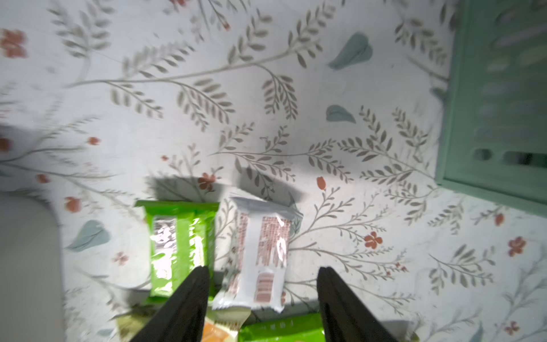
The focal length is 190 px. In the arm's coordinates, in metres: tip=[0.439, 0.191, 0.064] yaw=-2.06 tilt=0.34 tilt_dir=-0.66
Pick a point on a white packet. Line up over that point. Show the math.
White packet: pixel (259, 245)
Going straight down, the gripper lands at: (263, 238)
Gap right in the image ≈ -0.002 m
Gap up in the image ≈ -0.005 m
Image right, in the arm's axes = (cos(yaw), sin(yaw)) = (cos(-2.06), sin(-2.06)) = (-0.470, -0.883)
Image up, in the arm's axes = (-sin(yaw), cos(yaw)) = (0.883, -0.470)
Move = gap right · image right + gap up · image up = -0.002 · (-0.470, -0.883) + (-0.005) · (0.883, -0.470) = (-0.003, 0.004) m
New position = tip + move = (0.439, 0.191) + (-0.003, 0.004) = (0.436, 0.195) m
Length of the move = √((-0.003)² + 0.004²) = 0.005 m
Lined up already (within 0.02 m)? 0.005 < 0.02, so yes
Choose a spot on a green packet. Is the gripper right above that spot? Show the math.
Green packet: pixel (177, 245)
Going straight down, the gripper lands at: (263, 238)
Gap right in the image ≈ -0.060 m
Gap up in the image ≈ -0.005 m
Image right, in the arm's axes = (cos(yaw), sin(yaw)) = (cos(-2.06), sin(-2.06)) = (-0.470, -0.883)
Image up, in the arm's axes = (-sin(yaw), cos(yaw)) = (0.883, -0.470)
Move = gap right · image right + gap up · image up = -0.060 · (-0.470, -0.883) + (-0.005) · (0.883, -0.470) = (0.024, 0.055) m
New position = tip + move = (0.439, 0.191) + (0.024, 0.055) = (0.463, 0.246) m
Length of the move = √(0.024² + 0.055²) = 0.060 m
Lined up (within 0.02 m)? 0.060 ≥ 0.02, so no
